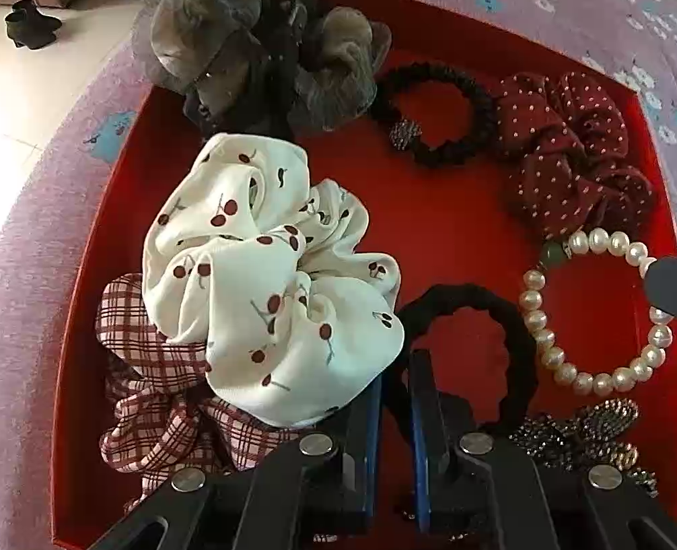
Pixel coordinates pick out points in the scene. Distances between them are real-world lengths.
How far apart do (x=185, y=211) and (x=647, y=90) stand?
1.103 ft

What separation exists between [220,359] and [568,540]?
0.081m

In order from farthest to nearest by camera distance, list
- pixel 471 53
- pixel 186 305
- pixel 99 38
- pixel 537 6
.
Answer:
pixel 99 38
pixel 537 6
pixel 471 53
pixel 186 305

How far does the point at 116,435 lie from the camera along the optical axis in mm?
94

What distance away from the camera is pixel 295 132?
133 millimetres

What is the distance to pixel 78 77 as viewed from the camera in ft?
3.420

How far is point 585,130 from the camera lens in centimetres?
16.5

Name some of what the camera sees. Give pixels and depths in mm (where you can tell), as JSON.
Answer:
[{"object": "red tray", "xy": [83, 277], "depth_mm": 105}, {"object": "black hair tie", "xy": [470, 345]}]

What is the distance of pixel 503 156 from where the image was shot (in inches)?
6.68

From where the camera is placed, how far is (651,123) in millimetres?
222

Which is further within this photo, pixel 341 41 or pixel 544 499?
pixel 341 41

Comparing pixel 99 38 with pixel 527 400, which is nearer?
pixel 527 400

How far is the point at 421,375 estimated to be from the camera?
10.4 centimetres

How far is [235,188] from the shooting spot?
101 millimetres

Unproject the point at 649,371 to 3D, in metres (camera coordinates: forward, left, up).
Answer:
(0.126, -0.120, -0.040)

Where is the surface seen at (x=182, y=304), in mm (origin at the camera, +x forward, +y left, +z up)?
(86, 34, -7)

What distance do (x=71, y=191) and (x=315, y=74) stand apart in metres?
0.112

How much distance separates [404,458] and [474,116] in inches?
5.67
